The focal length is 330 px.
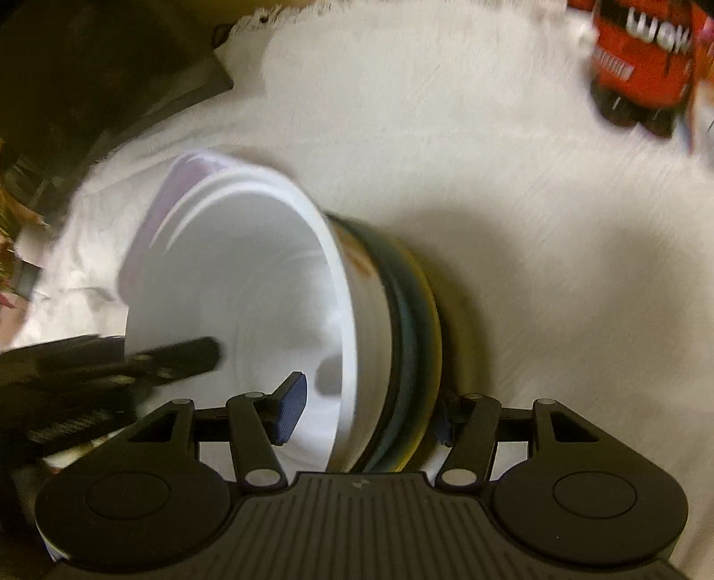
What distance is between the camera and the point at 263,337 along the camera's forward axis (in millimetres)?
158

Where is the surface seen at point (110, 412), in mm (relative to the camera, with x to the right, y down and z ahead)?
(-89, 40, 88)

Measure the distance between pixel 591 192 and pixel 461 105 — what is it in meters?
0.14

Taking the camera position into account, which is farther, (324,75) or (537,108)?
(324,75)

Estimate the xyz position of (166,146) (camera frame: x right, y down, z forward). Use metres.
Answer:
(-0.266, -0.210, 0.362)

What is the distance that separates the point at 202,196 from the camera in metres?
0.11

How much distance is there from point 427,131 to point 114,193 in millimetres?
466

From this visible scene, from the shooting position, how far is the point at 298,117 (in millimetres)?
313

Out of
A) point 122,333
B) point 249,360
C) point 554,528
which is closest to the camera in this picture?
point 554,528

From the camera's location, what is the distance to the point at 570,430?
7.0 cm

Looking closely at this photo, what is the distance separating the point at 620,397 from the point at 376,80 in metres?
0.34

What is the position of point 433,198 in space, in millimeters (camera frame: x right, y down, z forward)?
(57, -80, 250)

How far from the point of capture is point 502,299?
207 millimetres

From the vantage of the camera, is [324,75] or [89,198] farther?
[89,198]

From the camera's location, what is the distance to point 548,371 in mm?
182

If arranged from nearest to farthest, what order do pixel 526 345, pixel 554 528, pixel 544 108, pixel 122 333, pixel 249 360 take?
pixel 554 528, pixel 249 360, pixel 526 345, pixel 544 108, pixel 122 333

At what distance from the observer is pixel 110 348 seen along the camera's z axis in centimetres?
14.5

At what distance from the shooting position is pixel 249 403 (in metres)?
0.09

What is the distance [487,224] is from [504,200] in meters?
0.03

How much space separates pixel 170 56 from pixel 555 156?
0.39 meters

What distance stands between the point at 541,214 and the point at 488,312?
0.09 meters

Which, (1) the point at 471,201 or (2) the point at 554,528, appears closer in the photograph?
(2) the point at 554,528

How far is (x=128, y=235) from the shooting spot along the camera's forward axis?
1.181 feet
